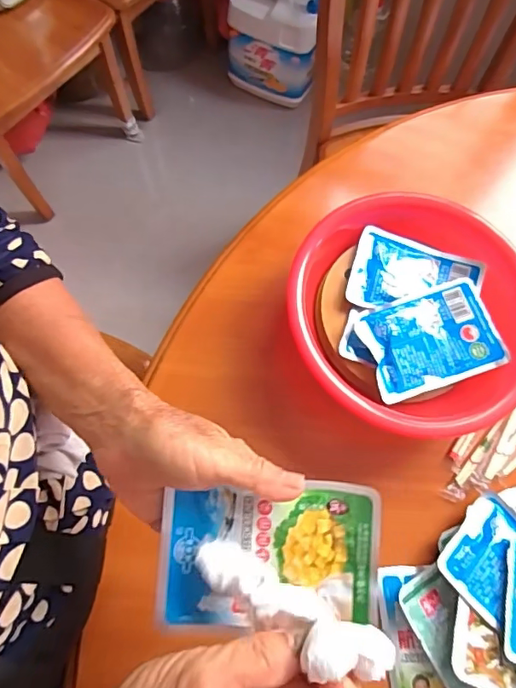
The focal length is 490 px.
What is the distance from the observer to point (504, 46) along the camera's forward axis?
2.806 feet

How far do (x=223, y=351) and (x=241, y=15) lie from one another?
1152 millimetres

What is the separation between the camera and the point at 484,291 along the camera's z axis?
0.484 meters

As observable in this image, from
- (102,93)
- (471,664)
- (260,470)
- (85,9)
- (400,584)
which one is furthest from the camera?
(102,93)

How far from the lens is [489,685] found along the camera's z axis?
407 mm

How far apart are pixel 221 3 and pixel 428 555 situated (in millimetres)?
1515

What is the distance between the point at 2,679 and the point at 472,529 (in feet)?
1.169

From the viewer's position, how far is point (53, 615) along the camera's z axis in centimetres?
37.2

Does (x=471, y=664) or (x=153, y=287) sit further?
(x=153, y=287)

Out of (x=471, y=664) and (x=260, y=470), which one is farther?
(x=471, y=664)

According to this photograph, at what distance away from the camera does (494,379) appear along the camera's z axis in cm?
45.9

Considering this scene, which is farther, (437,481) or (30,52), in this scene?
(30,52)

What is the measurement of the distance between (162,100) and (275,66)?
36.0cm

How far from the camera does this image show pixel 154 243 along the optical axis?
1276mm

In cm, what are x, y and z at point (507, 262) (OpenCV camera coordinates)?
(24.1, -8.1, 46.7)

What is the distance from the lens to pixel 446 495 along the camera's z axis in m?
0.475

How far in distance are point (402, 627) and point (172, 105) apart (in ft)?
4.637

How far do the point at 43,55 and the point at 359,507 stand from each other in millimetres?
1136

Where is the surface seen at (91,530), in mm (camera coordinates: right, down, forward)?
(-125, 136, 399)

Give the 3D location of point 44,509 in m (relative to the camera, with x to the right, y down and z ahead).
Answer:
(-0.143, 0.108, 0.356)

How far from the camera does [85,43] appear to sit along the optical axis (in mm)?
985

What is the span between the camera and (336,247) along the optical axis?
502 mm

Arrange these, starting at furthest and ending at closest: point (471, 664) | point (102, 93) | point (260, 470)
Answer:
point (102, 93) → point (471, 664) → point (260, 470)
